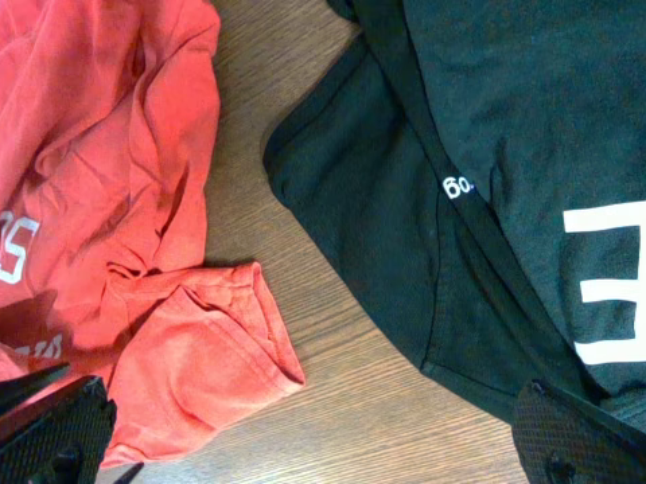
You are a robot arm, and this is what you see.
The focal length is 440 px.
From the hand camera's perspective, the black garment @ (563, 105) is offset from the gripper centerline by 0.043 metres up.
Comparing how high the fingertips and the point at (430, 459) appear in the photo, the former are higher.
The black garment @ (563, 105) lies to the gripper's right.
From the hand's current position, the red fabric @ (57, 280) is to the left.
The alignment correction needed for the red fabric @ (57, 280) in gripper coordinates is 0.191 metres left and 0.089 metres down.
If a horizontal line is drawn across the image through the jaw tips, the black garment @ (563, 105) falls above it.
